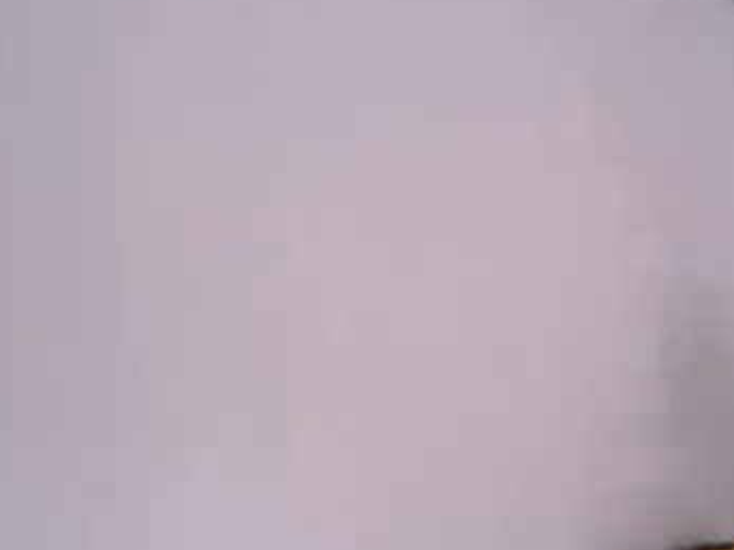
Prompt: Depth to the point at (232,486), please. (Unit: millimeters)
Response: 241 millimeters

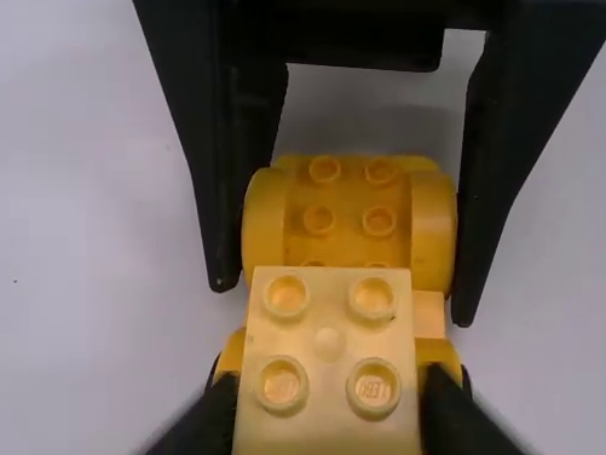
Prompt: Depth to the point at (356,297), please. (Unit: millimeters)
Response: 97 millimeters

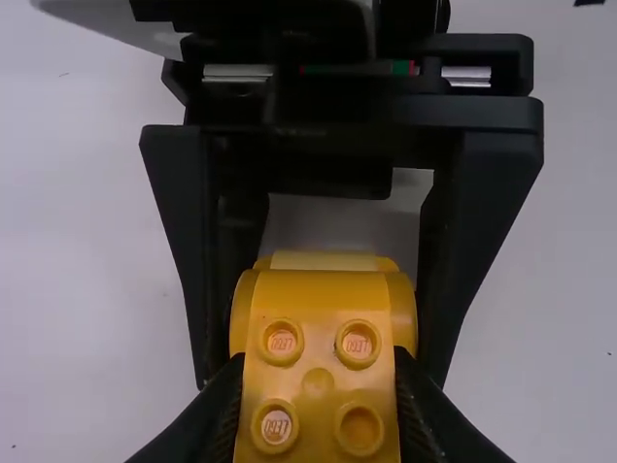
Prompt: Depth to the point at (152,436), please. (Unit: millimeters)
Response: 119 millimeters

